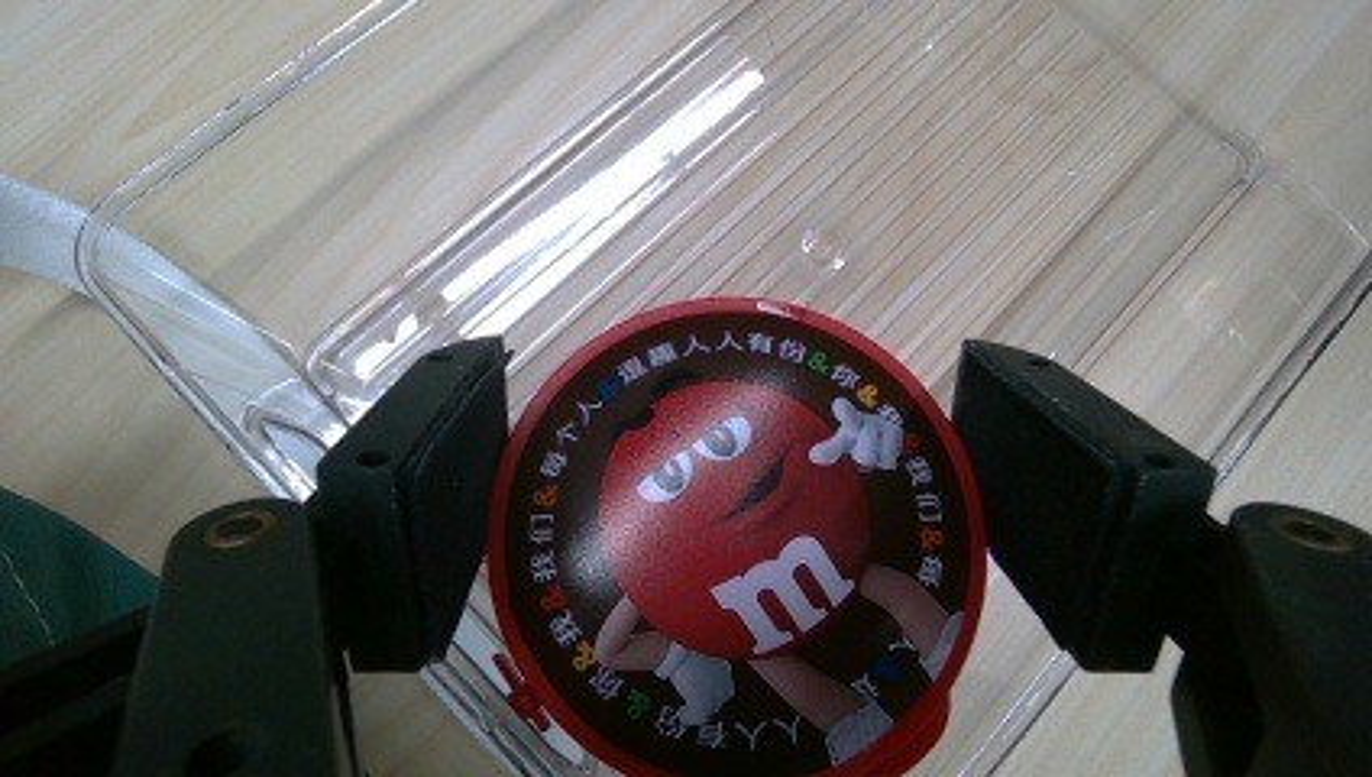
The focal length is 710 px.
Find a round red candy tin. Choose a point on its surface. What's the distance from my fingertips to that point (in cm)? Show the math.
Where the fingertips would meet: at (748, 401), depth ≈ 11.2 cm
Round red candy tin: at (739, 542), depth ≈ 7.5 cm
Forward = object depth - fingertip depth = 7.5 - 11.2 = -3.7 cm
Right of the fingertips ≈ -0.4 cm
Down from the fingertips ≈ 1.4 cm
Straight-line distance = √(forward² + right² + down²) = √((-3.7)² + (-0.4)² + 1.4²) = 4.0 cm
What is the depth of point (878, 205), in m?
0.21
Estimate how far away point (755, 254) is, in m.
0.20
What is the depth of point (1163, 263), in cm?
21.0
